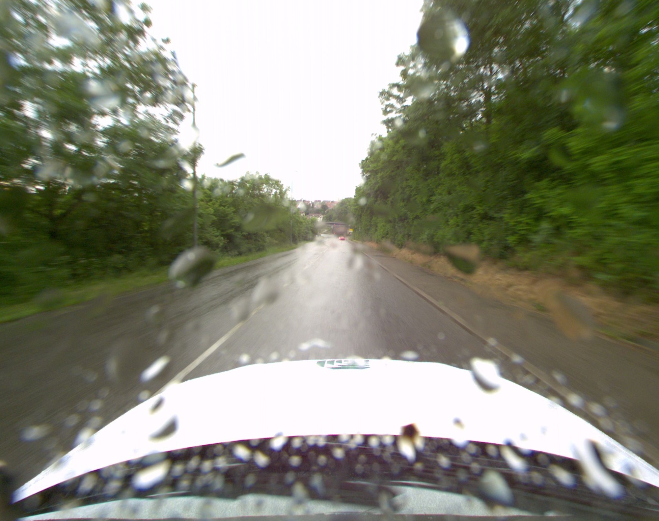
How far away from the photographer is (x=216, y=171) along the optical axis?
2479 cm

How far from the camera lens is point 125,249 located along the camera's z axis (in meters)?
12.7

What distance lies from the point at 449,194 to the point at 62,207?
613 inches

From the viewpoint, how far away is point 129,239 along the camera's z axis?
13.2 meters

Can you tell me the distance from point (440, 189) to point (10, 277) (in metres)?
15.6

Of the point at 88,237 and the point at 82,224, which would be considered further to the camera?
the point at 88,237

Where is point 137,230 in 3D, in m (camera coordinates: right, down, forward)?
(-8.01, -1.28, 13.86)

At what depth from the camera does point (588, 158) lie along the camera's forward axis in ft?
23.4

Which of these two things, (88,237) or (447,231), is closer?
(88,237)

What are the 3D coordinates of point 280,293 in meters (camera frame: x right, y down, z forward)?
(-1.32, 0.86, 9.09)

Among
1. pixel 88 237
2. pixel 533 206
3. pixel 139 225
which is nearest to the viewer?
pixel 533 206

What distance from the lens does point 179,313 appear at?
678cm

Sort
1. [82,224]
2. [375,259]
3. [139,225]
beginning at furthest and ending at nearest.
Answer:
[375,259]
[139,225]
[82,224]

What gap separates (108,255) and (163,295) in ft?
16.3

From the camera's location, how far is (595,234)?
6.43 m

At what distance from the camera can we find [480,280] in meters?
10.5

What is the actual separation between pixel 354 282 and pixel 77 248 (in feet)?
31.9

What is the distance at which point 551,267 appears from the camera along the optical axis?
7760 mm

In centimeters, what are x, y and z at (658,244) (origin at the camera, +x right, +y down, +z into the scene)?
(527, -25, 508)

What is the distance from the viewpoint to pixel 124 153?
8.60 metres

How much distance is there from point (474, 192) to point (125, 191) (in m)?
13.7

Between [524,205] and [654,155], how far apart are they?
4.23 metres

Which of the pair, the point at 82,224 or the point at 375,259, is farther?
the point at 375,259
